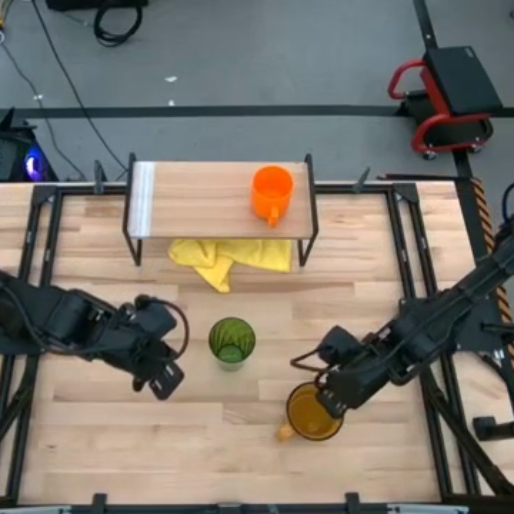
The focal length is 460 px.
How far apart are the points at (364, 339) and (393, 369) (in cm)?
17.0
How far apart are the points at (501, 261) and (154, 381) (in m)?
0.53
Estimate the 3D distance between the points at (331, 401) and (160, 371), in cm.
28.5
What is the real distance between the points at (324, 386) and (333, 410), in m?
0.04
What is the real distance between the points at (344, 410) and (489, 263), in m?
0.32
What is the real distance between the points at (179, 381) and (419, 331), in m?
0.35
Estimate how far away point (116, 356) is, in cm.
59.7
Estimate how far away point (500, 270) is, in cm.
63.9
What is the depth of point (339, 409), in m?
0.74
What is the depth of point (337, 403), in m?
0.75
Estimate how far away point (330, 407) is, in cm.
74.2
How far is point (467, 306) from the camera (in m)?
0.64
